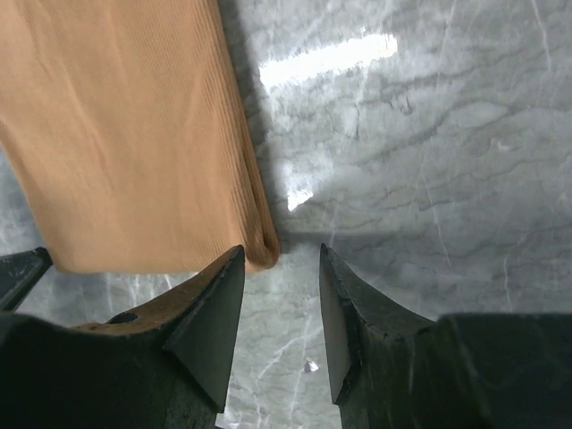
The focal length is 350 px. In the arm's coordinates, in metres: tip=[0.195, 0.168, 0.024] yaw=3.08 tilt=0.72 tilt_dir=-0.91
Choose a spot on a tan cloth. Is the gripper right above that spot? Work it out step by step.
Tan cloth: at (126, 138)
Spot straight below the gripper: (299, 242)
Gap right in the image ≈ -0.104 m
Gap up in the image ≈ 0.041 m
Image right, in the arm's axes = (cos(yaw), sin(yaw)) = (cos(3.08), sin(3.08)) = (-0.998, 0.062)
Image up, in the arm's axes = (-sin(yaw), cos(yaw)) = (-0.062, -0.998)
Move = gap right * image right + gap up * image up = -0.104 * (-0.998, 0.062) + 0.041 * (-0.062, -0.998) = (0.101, -0.047) m
Goal = tip + move = (0.195, 0.168) + (0.101, -0.047) = (0.296, 0.121) m
Length of the move = sqrt(0.101^2 + (-0.047)^2) = 0.111 m
Lined up (within 0.02 m)? 0.111 >= 0.02, so no
